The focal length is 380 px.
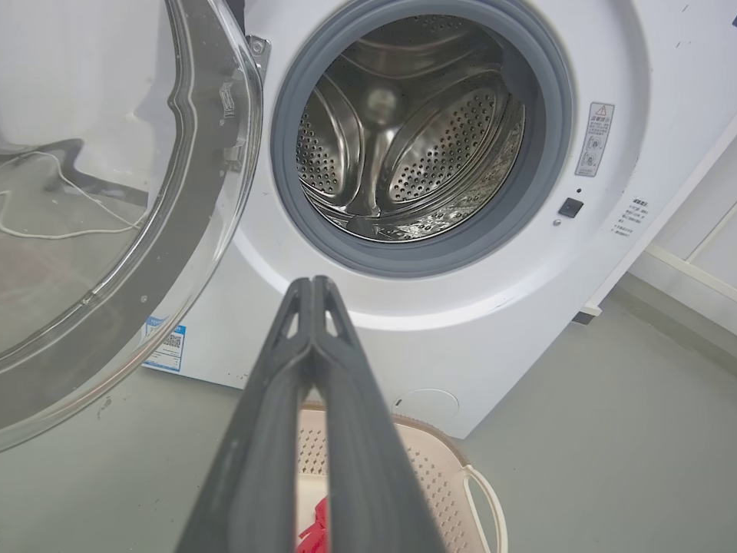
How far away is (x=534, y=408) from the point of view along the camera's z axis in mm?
925

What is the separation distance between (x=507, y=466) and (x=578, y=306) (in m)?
0.379

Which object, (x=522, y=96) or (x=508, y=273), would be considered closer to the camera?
(x=522, y=96)

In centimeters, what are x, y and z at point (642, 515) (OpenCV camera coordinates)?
(52.8, 46.2, 77.6)

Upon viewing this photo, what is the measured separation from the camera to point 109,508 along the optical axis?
0.446 metres

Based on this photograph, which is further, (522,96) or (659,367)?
(659,367)

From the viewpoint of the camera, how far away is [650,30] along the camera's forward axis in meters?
0.377

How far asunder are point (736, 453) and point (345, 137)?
1.290 metres

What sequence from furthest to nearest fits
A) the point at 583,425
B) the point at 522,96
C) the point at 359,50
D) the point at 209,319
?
the point at 583,425
the point at 359,50
the point at 209,319
the point at 522,96

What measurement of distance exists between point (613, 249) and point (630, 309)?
135.6 cm

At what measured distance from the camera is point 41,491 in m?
0.427

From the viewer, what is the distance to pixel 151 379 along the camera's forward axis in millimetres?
612

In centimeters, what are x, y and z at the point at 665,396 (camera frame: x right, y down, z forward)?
(85.4, 34.6, 117.1)

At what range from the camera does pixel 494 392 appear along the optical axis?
660 millimetres

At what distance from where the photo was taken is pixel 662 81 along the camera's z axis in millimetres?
403

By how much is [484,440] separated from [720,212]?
1.405 metres

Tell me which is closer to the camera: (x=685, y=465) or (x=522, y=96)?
(x=522, y=96)

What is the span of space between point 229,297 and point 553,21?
49.4 cm

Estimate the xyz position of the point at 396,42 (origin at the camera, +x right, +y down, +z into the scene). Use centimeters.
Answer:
(5.2, -43.1, 68.4)

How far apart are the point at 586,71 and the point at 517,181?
13.4cm

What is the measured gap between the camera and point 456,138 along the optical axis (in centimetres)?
71.9

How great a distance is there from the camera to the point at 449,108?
2.390ft

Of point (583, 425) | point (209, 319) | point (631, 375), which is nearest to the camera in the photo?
point (209, 319)
